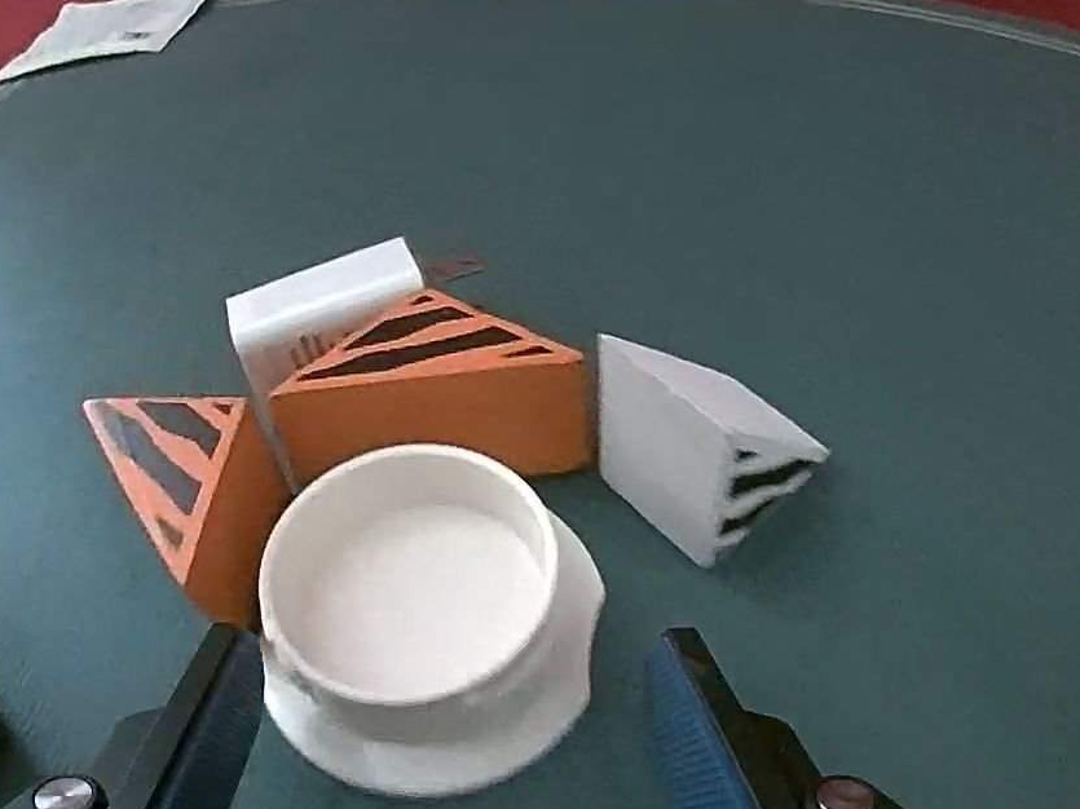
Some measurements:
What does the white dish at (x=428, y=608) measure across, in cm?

5.8 cm

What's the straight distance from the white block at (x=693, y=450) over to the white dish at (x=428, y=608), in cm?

5.2 cm

